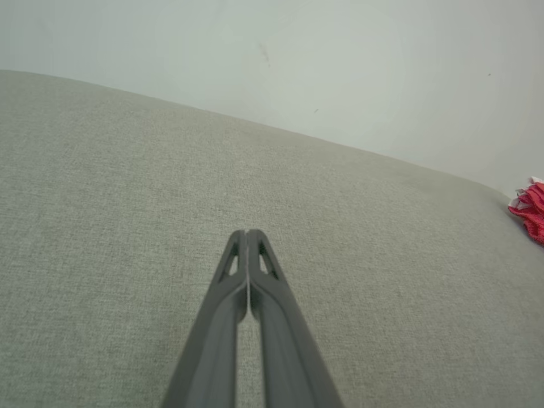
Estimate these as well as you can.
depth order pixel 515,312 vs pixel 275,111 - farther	pixel 275,111
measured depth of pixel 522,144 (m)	0.850
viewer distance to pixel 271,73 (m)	0.600
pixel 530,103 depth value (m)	0.769
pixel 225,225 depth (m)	0.214
